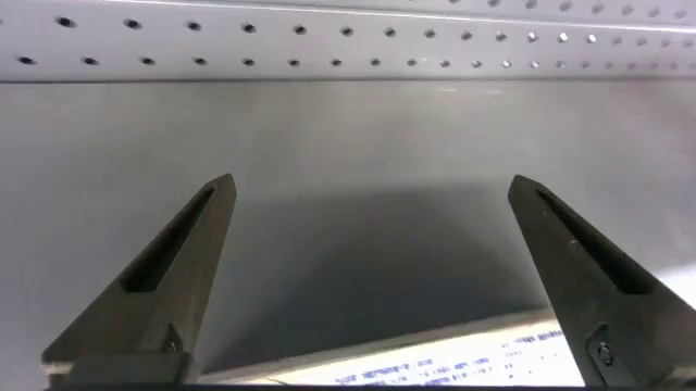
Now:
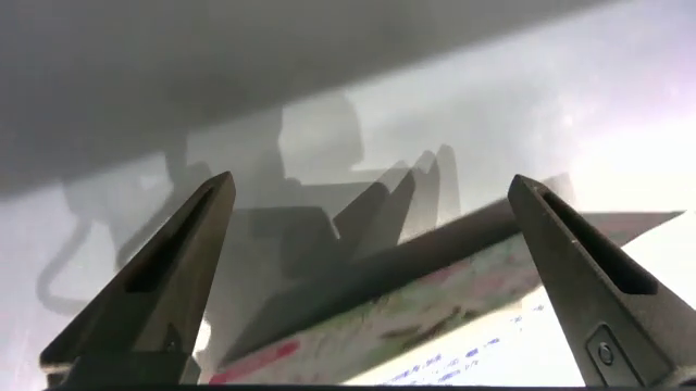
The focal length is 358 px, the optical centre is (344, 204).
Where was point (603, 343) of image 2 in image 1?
on the gripper
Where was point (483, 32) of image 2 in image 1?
[459, 316]
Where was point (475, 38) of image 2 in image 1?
[450, 322]
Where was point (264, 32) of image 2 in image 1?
[235, 292]
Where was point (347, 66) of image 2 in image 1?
[312, 341]
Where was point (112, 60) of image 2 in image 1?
[66, 305]
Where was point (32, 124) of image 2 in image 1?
out of view
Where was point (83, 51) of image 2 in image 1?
[40, 292]
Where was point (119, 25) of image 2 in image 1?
[89, 268]
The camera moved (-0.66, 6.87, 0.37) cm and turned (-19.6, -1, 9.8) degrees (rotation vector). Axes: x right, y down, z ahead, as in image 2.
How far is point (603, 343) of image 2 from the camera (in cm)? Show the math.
In image 1: it moves with the camera, so can't triangulate
Depth: about 8.2 cm
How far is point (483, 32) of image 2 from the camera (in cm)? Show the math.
In image 1: (459, 316)
Lens distortion: small
Corrected for the turn = (459, 316) rotated by (19.6, 1, -9.8) degrees = (468, 170)
Shift in y = 170 - 32 = 138 px
Pixels from centre = 170 - 204 = -34 px
Depth = (focal length * move down - pixels from centre * move ahead) / shift = (358 * 6.87 - (-34) * 0.37) / 138 = (2459.46 - (-12.58)) / 138 = 2472.04 / 138 = 17.9 cm
